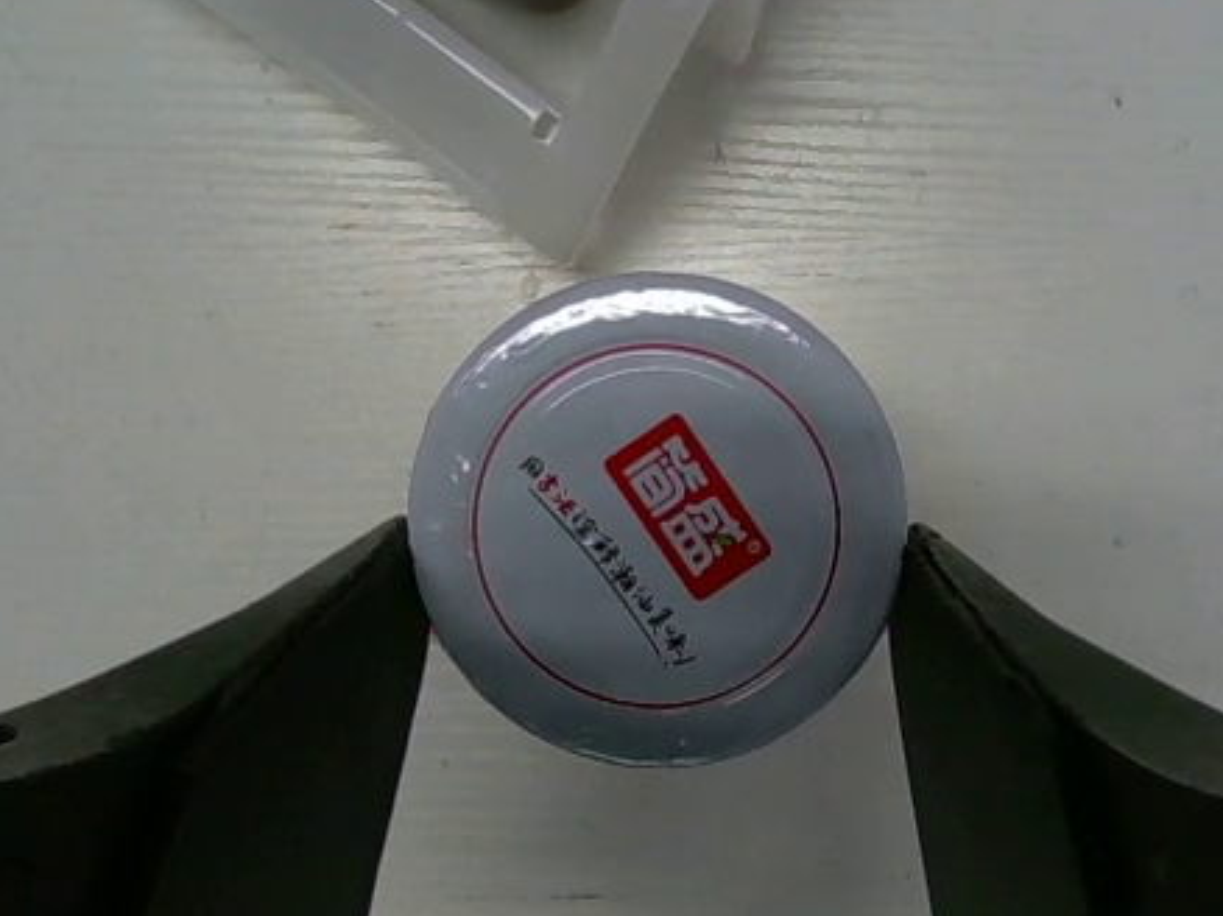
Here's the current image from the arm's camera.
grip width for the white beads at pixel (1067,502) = no white beads visible
the short lilac-lidded jar at pixel (654,518) width estimate = 2.4 inches
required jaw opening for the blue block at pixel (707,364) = no blue block in this image
